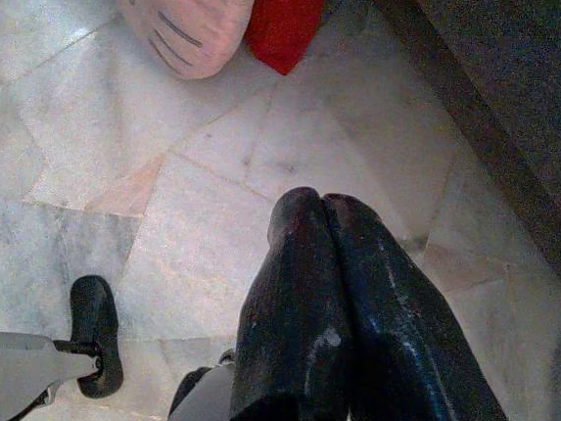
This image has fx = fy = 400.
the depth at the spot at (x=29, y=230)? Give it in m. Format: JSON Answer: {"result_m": 0.683}
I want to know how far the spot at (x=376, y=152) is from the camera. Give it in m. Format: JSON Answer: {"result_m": 0.685}
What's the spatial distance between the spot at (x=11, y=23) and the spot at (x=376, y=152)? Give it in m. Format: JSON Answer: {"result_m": 0.713}
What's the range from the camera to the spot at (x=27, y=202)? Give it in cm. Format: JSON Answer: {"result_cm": 68.9}
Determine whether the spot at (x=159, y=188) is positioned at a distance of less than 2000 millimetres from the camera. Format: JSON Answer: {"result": true}
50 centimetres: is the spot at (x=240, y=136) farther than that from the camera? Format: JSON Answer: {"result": true}
